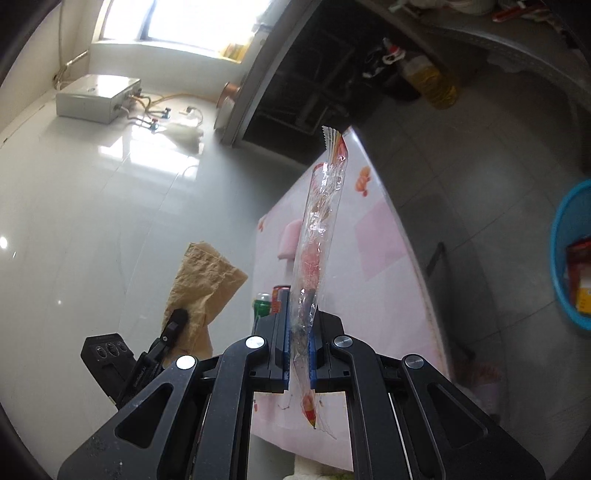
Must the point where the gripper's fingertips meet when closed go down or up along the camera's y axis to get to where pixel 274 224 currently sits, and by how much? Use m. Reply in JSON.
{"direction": "up", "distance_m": 0.097}

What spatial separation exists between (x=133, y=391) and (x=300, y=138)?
162.1 centimetres

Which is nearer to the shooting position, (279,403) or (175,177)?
(279,403)

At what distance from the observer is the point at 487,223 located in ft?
1.663

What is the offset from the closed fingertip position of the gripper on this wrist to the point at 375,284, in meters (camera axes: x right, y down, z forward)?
(0.082, 0.008, 0.116)

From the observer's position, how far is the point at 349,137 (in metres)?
0.407

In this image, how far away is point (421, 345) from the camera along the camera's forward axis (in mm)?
165

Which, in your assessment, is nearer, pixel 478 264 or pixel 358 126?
pixel 478 264

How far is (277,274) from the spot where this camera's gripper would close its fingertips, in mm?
399

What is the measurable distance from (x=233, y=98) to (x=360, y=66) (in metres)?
0.753

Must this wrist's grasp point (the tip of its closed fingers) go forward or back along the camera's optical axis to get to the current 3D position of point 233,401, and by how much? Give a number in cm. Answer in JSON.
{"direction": "back", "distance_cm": 8.0}

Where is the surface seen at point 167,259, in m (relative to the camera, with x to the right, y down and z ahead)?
(-0.453, 0.050, 0.665)

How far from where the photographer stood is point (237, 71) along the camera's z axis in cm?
118.7

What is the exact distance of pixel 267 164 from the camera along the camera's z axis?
1211 mm

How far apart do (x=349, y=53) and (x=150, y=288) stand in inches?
57.13

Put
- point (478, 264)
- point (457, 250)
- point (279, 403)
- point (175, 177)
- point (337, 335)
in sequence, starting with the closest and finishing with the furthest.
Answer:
point (337, 335) < point (279, 403) < point (478, 264) < point (457, 250) < point (175, 177)

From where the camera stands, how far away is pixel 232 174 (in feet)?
3.389

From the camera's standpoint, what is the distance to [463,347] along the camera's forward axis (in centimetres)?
46.9

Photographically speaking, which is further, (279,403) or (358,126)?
(358,126)

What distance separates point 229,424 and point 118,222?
0.871m

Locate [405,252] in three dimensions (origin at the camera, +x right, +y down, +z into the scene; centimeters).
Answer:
(10.7, 0.8, 22.0)

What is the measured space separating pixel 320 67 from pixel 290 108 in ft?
1.257

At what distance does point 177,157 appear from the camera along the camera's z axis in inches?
35.78

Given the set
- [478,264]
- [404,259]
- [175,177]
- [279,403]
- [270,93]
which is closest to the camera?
[404,259]

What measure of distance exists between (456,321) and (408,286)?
50.7cm

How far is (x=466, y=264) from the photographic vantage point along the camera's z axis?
1.798 feet

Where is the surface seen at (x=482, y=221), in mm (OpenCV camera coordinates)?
(545, -70, 524)
